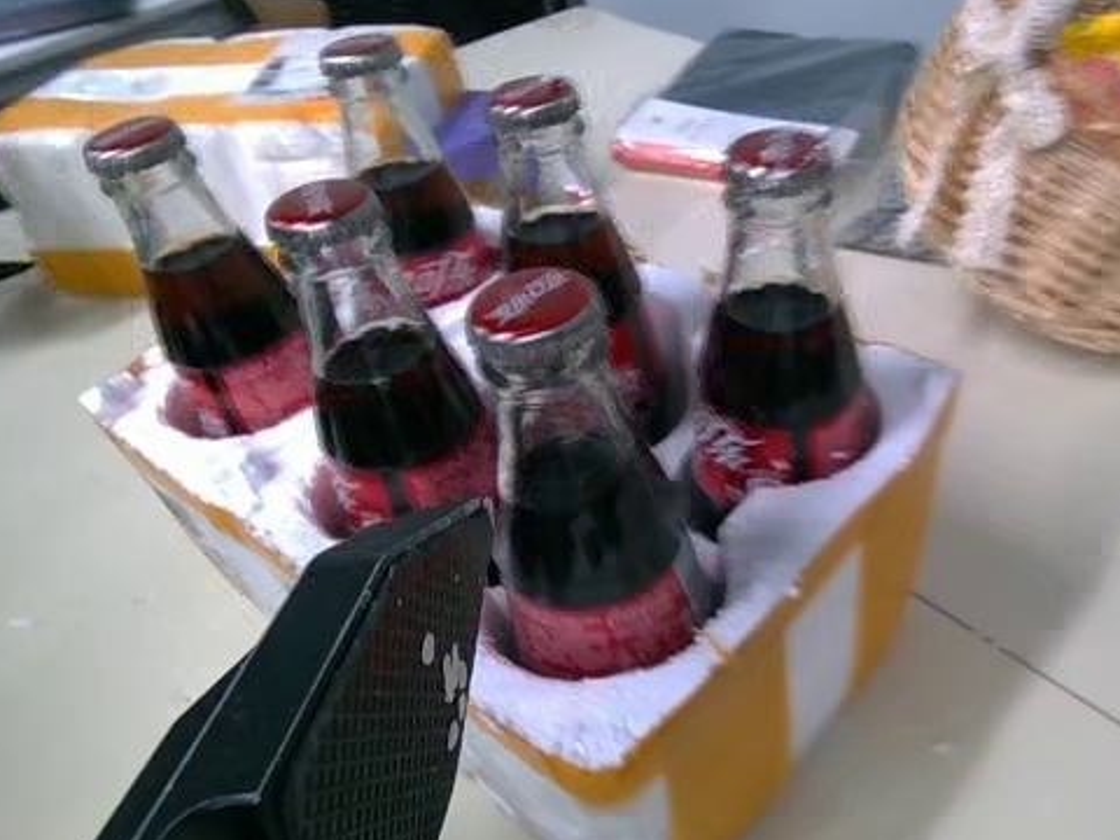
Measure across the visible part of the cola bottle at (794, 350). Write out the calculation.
Real size ~ 9.0 cm
Endpoints: (777, 483), (822, 143)
Size in pixels = sqrt((822 - 777)**2 + (483 - 143)**2) = 343 px
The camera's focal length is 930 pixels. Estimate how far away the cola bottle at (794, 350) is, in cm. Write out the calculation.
Depth = focal length * real size / size in pixels = 930 * 9.0 / 343 = 24.4 cm
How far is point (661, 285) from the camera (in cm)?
32.4
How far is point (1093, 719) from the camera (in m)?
0.309
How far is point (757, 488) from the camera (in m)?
0.259
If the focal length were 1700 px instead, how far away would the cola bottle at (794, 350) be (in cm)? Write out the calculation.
Depth = focal length * real size / size in pixels = 1700 * 9.0 / 343 = 44.6 cm
